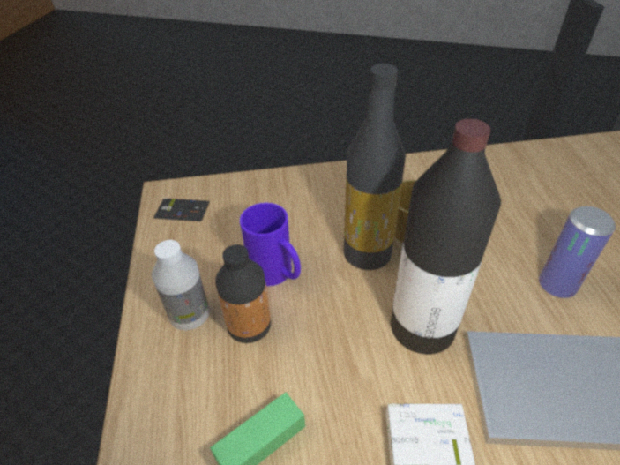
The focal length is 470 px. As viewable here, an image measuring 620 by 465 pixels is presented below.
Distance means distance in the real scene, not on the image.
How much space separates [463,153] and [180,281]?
14.24 inches

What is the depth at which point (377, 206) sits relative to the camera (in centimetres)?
62.0

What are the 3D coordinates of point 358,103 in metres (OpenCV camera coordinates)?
(0.288, -0.765, 2.779)

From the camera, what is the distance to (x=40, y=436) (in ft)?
4.68

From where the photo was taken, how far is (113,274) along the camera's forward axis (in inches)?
73.79

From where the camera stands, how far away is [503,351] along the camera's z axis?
60.4 cm

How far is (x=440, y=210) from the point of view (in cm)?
44.7

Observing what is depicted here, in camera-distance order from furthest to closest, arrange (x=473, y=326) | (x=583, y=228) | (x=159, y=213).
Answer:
(x=159, y=213) → (x=473, y=326) → (x=583, y=228)

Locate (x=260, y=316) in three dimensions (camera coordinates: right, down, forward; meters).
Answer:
(-0.063, 0.106, 0.598)

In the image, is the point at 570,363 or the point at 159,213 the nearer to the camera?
the point at 570,363

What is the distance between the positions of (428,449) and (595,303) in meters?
0.34

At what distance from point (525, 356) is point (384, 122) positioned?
1.135ft

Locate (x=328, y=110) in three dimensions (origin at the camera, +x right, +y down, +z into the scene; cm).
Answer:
(10.8, -71.0, 273.0)

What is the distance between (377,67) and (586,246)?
0.34m

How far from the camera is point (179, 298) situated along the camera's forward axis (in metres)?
0.59

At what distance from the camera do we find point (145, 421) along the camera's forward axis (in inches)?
21.83

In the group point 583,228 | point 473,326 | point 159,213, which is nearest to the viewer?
point 583,228

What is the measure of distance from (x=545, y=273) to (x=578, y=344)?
10.3cm

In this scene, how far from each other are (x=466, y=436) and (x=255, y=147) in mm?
2132

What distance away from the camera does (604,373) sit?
1.900 ft

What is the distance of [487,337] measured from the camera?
0.61 metres
